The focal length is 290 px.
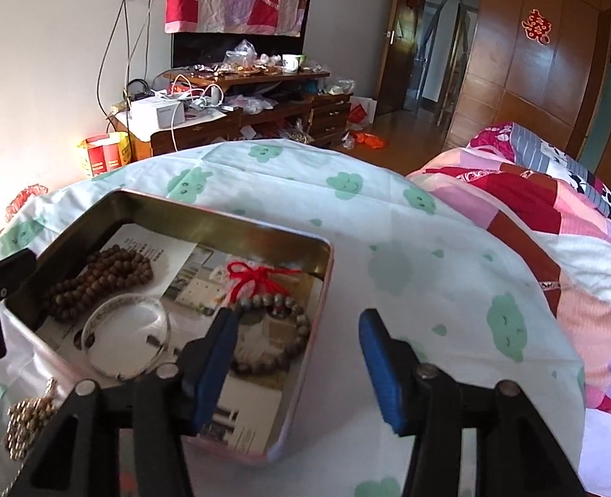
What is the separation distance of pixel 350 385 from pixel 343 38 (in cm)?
250.6

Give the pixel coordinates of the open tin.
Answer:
[321, 293]

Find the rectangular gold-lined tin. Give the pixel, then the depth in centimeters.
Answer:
(219, 223), 21.3 centimeters

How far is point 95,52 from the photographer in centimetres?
80.3

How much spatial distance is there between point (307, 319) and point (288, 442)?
0.271ft

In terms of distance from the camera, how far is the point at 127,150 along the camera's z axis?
40.94 inches

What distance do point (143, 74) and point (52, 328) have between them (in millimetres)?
1404

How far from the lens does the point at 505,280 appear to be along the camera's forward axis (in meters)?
0.244

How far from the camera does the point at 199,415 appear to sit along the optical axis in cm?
6.5

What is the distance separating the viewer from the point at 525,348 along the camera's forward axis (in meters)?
0.187

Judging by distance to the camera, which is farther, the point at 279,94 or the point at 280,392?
the point at 279,94

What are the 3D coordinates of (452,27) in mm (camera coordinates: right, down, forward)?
(2342, -3400, 3117)

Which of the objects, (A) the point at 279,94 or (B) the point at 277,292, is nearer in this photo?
(B) the point at 277,292

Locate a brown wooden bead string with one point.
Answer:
(114,271)

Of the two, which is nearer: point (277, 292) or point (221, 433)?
point (221, 433)

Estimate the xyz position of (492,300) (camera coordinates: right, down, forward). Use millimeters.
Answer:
(173, 49, 226)

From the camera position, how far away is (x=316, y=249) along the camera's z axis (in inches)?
8.14

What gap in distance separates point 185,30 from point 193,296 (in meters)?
1.311

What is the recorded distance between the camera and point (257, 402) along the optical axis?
0.491 feet

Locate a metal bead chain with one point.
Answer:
(26, 421)

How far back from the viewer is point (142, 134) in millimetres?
929

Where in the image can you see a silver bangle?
[126,335]
